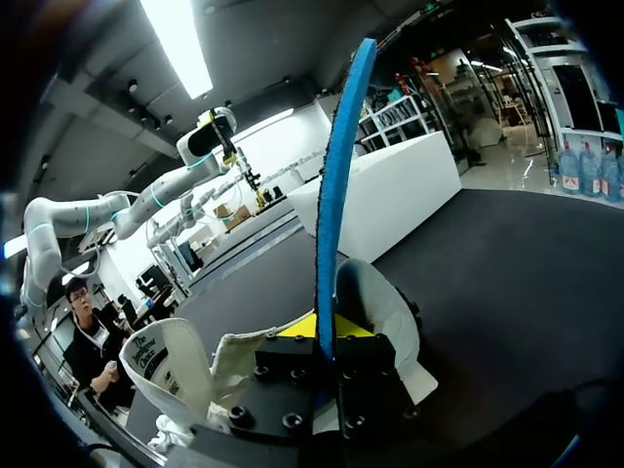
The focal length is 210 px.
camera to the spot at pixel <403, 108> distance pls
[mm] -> 2621
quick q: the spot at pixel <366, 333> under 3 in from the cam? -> No.
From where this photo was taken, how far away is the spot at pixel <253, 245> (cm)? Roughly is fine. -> 108
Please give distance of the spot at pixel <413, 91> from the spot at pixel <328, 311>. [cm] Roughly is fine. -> 340
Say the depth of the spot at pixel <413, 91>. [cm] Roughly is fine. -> 227
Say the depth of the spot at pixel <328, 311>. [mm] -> 82
